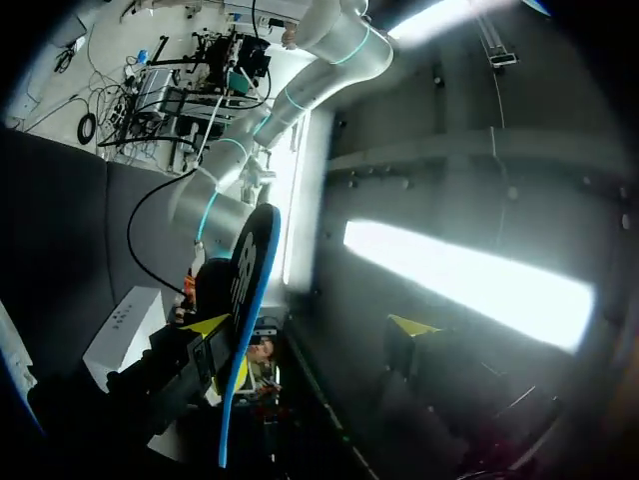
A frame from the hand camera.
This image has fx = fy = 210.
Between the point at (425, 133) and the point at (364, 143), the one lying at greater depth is the point at (364, 143).
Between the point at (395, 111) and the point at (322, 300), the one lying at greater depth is the point at (322, 300).
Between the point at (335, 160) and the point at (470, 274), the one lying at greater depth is the point at (335, 160).
